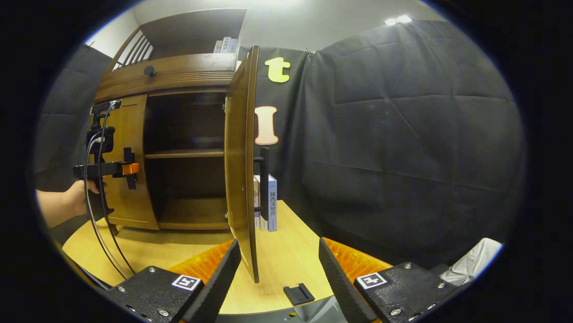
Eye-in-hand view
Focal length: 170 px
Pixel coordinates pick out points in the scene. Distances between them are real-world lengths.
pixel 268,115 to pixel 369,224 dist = 100.5 cm
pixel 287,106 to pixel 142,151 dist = 101.7 cm
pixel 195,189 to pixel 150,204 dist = 35.2 cm
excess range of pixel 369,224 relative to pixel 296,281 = 28.1 cm
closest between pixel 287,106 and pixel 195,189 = pixel 195,189
